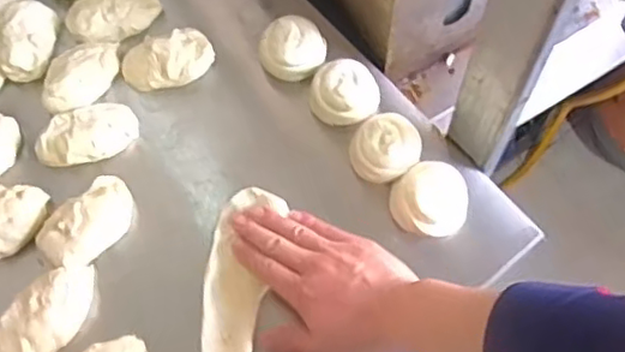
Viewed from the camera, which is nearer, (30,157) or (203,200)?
(30,157)

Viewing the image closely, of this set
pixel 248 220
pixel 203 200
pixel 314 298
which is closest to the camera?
pixel 314 298

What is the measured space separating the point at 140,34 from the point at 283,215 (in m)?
0.272

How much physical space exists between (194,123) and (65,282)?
525 millimetres

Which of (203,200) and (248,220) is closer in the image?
(248,220)

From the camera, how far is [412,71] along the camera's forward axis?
31.81 inches

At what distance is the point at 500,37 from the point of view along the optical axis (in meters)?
0.519

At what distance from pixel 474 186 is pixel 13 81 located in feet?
1.645

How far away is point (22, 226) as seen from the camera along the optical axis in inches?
26.33

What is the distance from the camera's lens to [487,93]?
583 mm

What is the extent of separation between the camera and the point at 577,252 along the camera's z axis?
5.544 feet

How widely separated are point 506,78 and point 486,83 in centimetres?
3.1

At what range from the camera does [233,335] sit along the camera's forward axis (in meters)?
0.618

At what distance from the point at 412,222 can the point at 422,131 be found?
111mm

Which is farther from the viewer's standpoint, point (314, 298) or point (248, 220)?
point (248, 220)

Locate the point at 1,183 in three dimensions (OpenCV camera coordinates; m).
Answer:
(-0.323, 0.007, 0.718)

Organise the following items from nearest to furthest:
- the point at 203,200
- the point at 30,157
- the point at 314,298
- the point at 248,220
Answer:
1. the point at 314,298
2. the point at 248,220
3. the point at 30,157
4. the point at 203,200

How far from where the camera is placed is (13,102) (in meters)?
0.752

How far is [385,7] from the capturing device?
0.661 metres

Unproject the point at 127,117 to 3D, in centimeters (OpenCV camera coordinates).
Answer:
(-19.1, -6.2, 71.3)

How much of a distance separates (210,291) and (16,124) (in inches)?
10.93

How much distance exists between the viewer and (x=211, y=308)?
636 millimetres

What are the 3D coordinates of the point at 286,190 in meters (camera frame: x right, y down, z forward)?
(-0.044, 0.022, 1.150)
